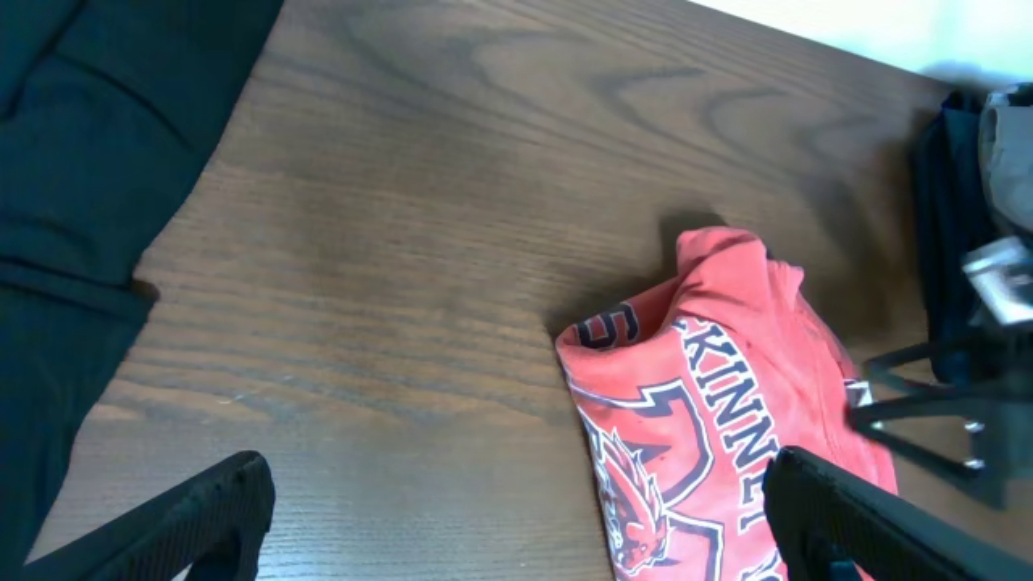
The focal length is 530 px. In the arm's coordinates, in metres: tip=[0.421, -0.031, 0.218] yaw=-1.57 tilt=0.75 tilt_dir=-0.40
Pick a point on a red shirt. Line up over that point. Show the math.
Red shirt: pixel (712, 376)
Where the gripper would land: (383, 428)
Offset right in the picture ≈ 0.165 m
Offset up in the picture ≈ 0.030 m
Picture right, in the arm's axes = (cos(yaw), sin(yaw)) = (cos(-1.57), sin(-1.57)) = (0.001, -1.000)
Picture up, in the arm's axes = (-sin(yaw), cos(yaw)) = (1.000, 0.001)
Move = offset right · picture right + offset up · picture up = 0.165 · (0.001, -1.000) + 0.030 · (1.000, 0.001) = (0.030, -0.165) m
Goal = tip + move = (0.421, -0.031) + (0.030, -0.165) = (0.451, -0.196) m
Length of the move = √(0.030² + (-0.165)²) = 0.168 m
Lined up before the move (within 0.02 m)? 0.168 ≥ 0.02, so no
